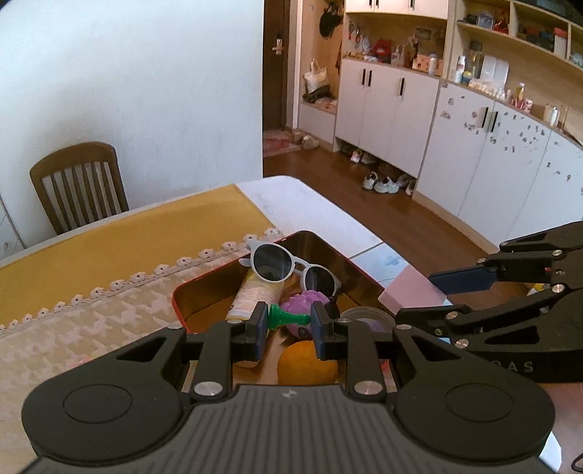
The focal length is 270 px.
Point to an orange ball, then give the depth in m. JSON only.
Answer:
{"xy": [307, 364], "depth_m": 0.204}

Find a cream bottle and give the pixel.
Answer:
[253, 295]

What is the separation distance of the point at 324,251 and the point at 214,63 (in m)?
1.00

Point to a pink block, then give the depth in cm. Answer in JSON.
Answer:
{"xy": [408, 295], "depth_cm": 17.1}

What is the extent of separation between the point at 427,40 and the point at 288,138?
175.1cm

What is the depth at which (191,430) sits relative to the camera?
44 millimetres

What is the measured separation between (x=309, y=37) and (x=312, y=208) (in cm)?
273.3

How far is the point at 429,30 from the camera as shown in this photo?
144.8 cm

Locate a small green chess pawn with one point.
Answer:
[290,318]

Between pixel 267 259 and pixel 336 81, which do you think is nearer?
pixel 267 259

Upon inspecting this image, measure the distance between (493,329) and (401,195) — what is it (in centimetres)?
208.5

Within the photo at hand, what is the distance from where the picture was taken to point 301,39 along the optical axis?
2241mm

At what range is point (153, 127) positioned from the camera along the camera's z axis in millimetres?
927

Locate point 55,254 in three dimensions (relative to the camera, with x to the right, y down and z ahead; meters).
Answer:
(-0.409, 0.020, 0.349)

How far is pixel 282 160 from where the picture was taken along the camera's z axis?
2401 mm

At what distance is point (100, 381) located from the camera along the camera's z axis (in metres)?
0.05

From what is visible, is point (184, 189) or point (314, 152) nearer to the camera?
point (184, 189)

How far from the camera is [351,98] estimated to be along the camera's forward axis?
2.08 metres

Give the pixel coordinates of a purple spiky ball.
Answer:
(304,303)

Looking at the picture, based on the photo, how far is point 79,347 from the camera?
24.0 centimetres

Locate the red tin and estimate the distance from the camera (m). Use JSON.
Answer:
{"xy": [175, 295], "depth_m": 0.248}

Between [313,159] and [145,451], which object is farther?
[313,159]

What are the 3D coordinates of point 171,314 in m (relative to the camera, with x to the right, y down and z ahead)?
(-0.140, 0.084, 0.296)
